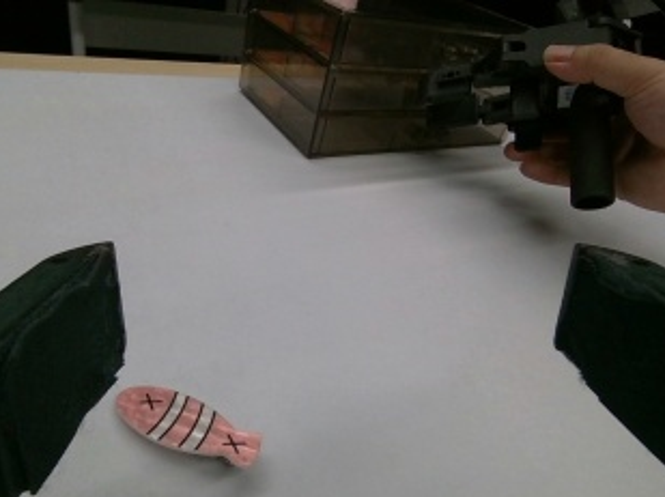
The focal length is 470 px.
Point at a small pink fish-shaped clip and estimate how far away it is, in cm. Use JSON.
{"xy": [166, 414], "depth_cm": 16.4}
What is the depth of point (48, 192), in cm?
25.3
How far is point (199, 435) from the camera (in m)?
0.159
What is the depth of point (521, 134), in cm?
34.6
